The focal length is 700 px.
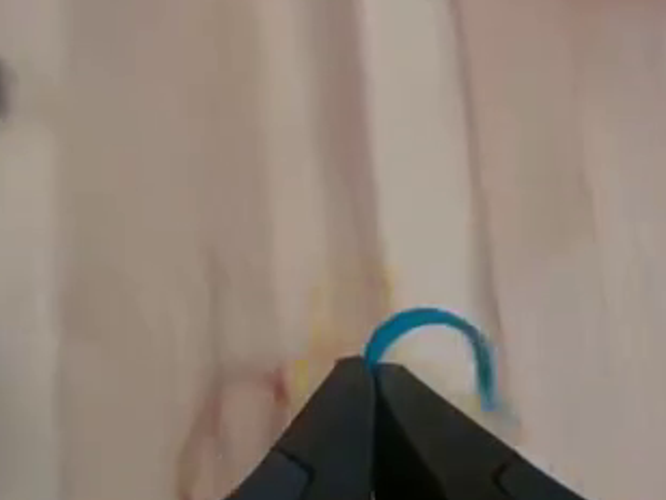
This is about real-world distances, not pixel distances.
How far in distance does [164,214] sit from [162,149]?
0.096 ft

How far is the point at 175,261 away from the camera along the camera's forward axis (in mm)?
296

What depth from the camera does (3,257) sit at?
11.54 inches

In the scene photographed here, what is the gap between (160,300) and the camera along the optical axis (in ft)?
0.959

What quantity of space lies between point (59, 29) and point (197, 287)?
0.136m

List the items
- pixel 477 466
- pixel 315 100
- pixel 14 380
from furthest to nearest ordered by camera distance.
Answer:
pixel 315 100
pixel 14 380
pixel 477 466

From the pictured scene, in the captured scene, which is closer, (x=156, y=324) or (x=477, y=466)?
(x=477, y=466)

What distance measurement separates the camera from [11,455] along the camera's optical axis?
0.907ft

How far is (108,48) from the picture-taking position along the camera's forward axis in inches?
12.40

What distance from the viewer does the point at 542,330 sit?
0.296 m

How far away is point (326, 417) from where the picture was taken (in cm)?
8.3

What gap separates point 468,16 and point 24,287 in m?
0.232

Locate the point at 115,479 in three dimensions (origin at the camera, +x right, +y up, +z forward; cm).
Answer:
(-8.8, -9.3, 27.6)

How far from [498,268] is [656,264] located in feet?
0.225

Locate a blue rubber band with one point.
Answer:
(434,335)

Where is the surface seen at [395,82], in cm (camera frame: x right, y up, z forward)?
(2.8, 7.5, 31.7)

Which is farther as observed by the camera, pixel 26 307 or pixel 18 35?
pixel 18 35

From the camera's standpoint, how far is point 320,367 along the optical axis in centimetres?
28.9
